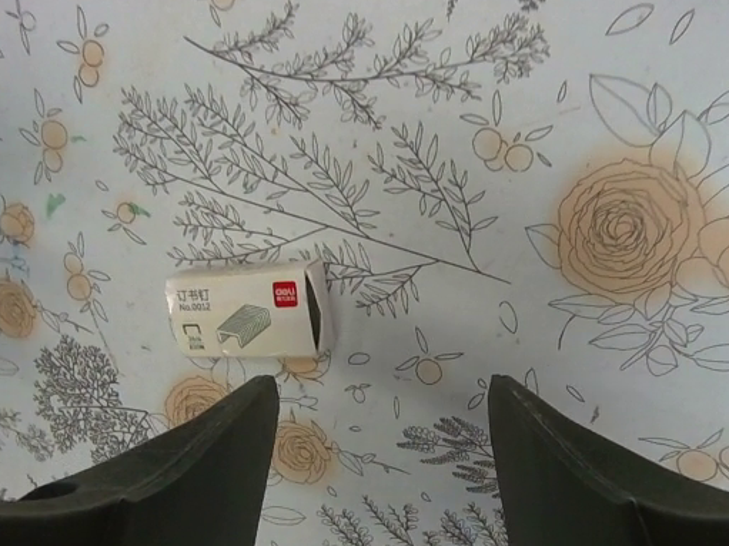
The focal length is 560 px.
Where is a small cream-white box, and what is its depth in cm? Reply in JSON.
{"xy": [258, 310], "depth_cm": 18.7}
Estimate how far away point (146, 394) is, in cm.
23.4
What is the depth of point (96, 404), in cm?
24.4
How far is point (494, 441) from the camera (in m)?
0.14
